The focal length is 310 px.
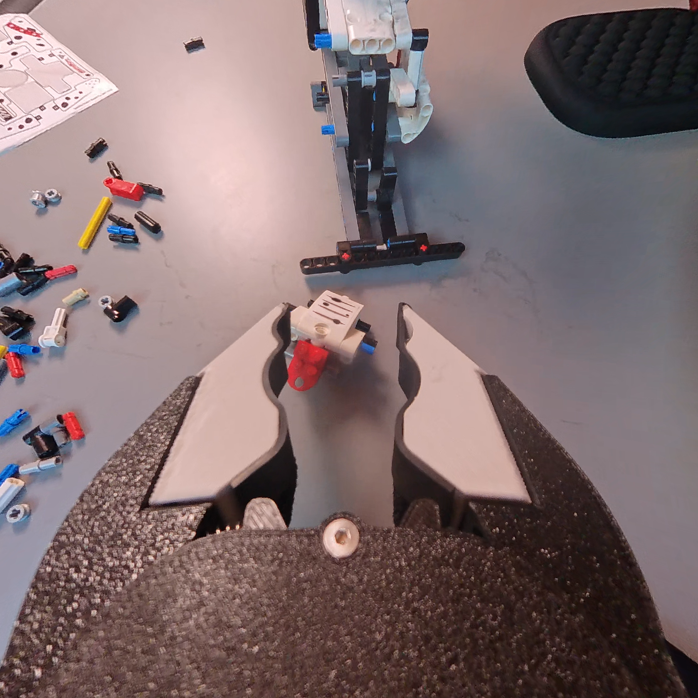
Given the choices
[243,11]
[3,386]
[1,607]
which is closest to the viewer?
[1,607]

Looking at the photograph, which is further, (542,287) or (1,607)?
(542,287)

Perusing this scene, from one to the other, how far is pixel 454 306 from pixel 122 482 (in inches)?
7.08

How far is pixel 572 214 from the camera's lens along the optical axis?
218 mm

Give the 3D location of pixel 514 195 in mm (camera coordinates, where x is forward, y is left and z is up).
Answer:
(222, -121, 112)

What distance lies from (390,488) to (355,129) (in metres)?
0.20

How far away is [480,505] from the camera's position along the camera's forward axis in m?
0.06

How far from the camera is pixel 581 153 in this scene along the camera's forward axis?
237 mm

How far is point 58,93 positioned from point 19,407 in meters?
0.24

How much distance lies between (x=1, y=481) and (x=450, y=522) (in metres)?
0.21

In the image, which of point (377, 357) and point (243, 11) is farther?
point (243, 11)

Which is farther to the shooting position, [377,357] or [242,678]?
[377,357]

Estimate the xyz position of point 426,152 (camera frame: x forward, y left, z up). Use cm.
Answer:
(23.2, -6.0, 15.0)

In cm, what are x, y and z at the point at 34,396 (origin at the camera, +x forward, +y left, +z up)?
(16.9, 16.9, -2.5)

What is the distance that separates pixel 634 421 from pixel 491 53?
32.2 cm

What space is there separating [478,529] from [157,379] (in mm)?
174

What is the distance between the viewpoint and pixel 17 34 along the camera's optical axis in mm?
251

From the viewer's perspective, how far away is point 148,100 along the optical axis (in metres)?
0.24

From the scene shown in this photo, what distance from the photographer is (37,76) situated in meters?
0.24

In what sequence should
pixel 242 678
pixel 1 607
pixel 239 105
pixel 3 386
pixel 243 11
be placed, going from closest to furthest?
pixel 242 678, pixel 1 607, pixel 3 386, pixel 239 105, pixel 243 11

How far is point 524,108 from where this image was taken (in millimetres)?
250

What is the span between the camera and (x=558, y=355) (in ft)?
0.61

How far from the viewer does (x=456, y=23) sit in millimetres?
282
